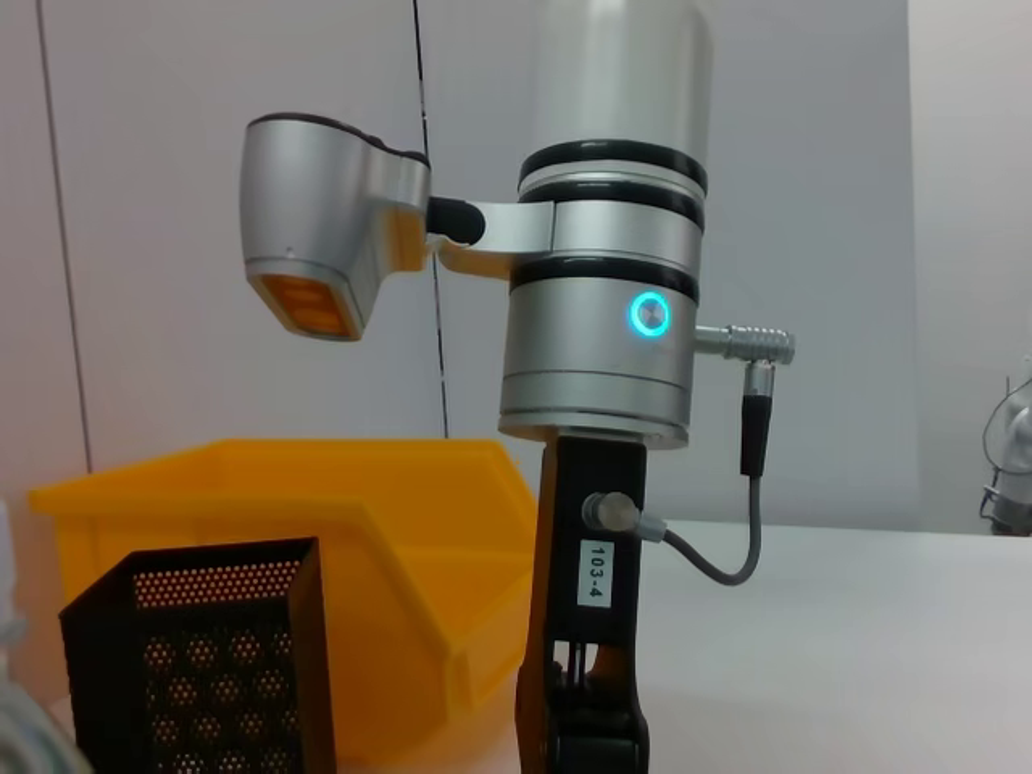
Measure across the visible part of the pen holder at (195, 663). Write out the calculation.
Physical span ≈ 9.1 cm
Edge pixels: (68, 674), (328, 653)
Span in the image = √((328 − 68)² + (674 − 653)²) = 261 px
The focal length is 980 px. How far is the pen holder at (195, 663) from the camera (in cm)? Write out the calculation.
Depth = focal length × physical span / span in the image = 980 × 9.1 / 261 = 34.2 cm
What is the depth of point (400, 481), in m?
0.53
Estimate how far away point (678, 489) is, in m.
0.82
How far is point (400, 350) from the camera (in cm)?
83.6
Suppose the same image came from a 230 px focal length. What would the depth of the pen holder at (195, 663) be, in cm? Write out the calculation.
Depth = focal length × physical span / span in the image = 230 × 9.1 / 261 = 8.0 cm
